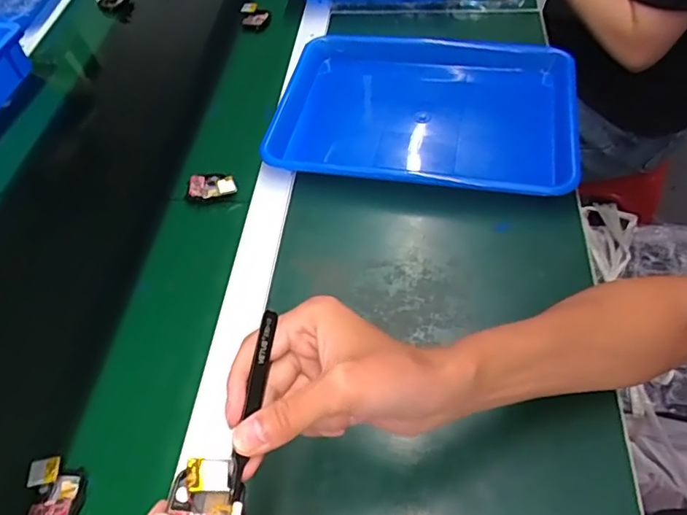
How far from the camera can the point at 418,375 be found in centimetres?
31.2

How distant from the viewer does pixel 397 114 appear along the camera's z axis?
65.1 cm

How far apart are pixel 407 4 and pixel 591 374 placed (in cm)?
59.6

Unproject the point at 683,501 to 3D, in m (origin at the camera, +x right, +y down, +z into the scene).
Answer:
(0.406, 0.291, 0.662)

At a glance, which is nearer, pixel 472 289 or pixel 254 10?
pixel 472 289

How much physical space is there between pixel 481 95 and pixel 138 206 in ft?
4.61

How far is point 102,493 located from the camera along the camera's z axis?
42.2 cm

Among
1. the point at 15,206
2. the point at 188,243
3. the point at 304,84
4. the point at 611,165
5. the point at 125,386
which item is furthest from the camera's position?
the point at 15,206

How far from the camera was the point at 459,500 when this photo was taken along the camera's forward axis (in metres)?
0.40

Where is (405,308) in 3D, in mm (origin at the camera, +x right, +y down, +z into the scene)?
(56, 46, 500)

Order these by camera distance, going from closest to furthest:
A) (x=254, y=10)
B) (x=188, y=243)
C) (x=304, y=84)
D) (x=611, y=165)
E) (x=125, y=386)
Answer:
(x=125, y=386) < (x=188, y=243) < (x=304, y=84) < (x=254, y=10) < (x=611, y=165)

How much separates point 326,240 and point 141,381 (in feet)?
0.71

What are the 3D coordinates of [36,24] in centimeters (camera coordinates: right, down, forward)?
(-46.8, -35.6, 84.5)

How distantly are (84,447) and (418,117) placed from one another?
483 mm

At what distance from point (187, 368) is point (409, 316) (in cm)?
20.2

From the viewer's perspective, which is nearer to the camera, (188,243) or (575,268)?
(575,268)

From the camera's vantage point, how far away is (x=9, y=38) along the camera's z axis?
734 mm

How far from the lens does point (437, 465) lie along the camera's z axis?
409mm

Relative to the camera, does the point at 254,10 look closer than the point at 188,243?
No

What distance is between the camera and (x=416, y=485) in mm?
403

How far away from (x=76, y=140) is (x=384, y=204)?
144.5cm

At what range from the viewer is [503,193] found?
1.839ft

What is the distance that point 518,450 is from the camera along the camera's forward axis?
0.41 metres
